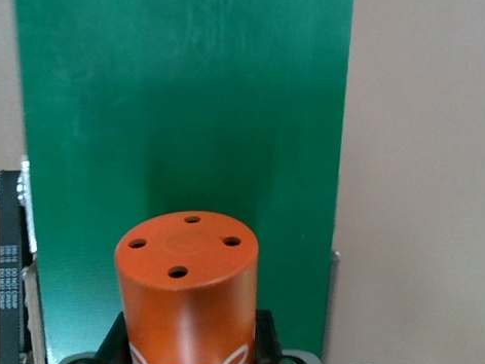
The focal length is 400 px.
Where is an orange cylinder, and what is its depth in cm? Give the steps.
Pixel: (187, 264)
Opposite edges: (125, 317), (255, 317)
Size in the image = 255 - 125 = 130 px
True size: about 3.9 cm
Depth = focal length * true size / size in the image = 400 * 3.9 / 130 = 12.0 cm
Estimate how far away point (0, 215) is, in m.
0.21
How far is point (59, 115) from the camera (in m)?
0.17
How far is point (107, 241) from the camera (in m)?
0.19
